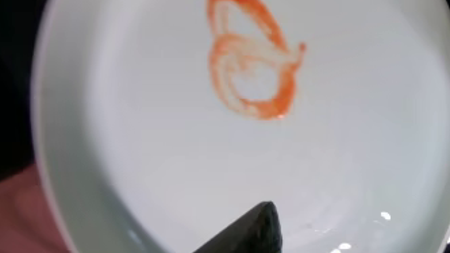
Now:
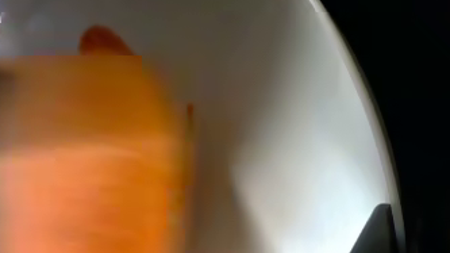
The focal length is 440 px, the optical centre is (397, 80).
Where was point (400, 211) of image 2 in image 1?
on the gripper
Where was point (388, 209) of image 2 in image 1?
on the gripper
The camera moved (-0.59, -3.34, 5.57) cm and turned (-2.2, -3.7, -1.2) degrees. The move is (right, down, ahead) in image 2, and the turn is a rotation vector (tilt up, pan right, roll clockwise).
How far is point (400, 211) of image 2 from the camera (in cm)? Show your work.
In image 1: it moves with the camera, so can't triangulate
Depth by eye ≈ 10.0 cm
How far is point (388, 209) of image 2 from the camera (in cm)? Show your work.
In image 1: it moves with the camera, so can't triangulate
Depth by eye ≈ 8.9 cm
